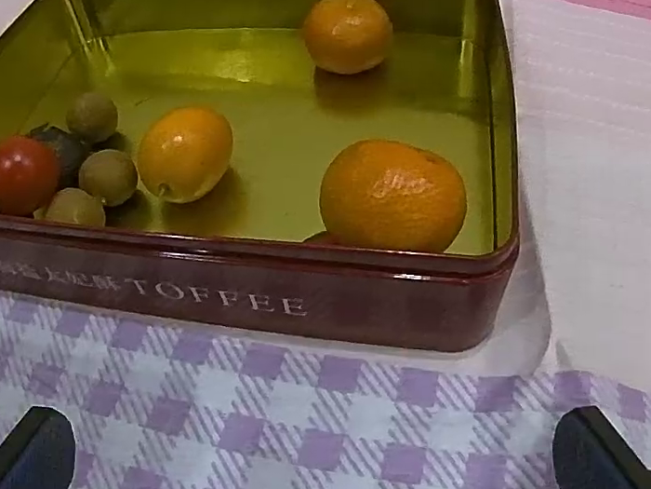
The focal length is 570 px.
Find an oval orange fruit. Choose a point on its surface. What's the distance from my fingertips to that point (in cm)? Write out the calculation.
Where the fingertips would meet: at (317, 404), depth ≈ 12.9 cm
Oval orange fruit: at (387, 195), depth ≈ 15.0 cm
Ahead = object depth - fingertip depth = 15.0 - 12.9 = 2.1 cm
Right of the fingertips ≈ 1.9 cm
Down from the fingertips ≈ -5.0 cm
Straight-line distance = √(ahead² + right² + down²) = √(2.1² + 1.9² + (-5.0)²) = 5.7 cm
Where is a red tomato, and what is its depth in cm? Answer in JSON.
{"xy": [19, 165], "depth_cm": 19.8}
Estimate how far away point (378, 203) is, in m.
0.150
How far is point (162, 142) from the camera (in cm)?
21.1
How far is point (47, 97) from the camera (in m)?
0.289
